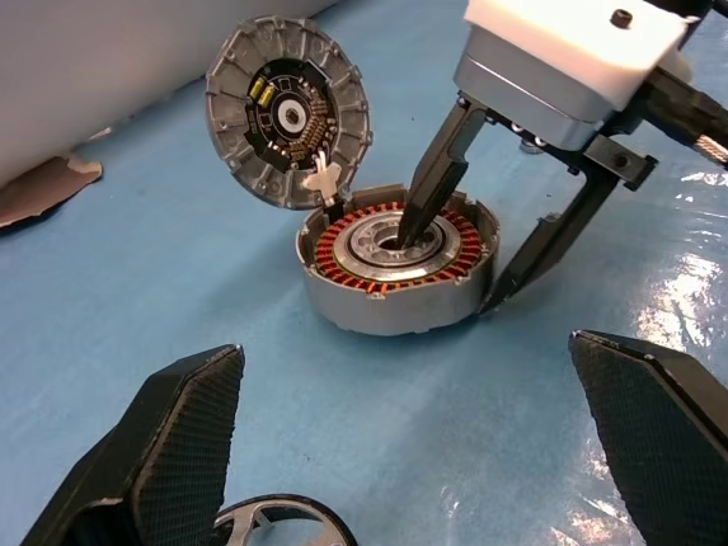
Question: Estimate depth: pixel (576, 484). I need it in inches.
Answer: approximately 7.1 in

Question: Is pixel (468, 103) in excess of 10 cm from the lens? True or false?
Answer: true

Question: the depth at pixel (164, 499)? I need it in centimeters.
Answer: approximately 6.7 cm

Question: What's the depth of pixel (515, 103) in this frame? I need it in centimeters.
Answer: approximately 15.1 cm

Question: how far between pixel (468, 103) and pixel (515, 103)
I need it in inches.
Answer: approximately 2.3 in

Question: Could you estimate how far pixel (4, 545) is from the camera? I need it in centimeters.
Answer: approximately 19.3 cm

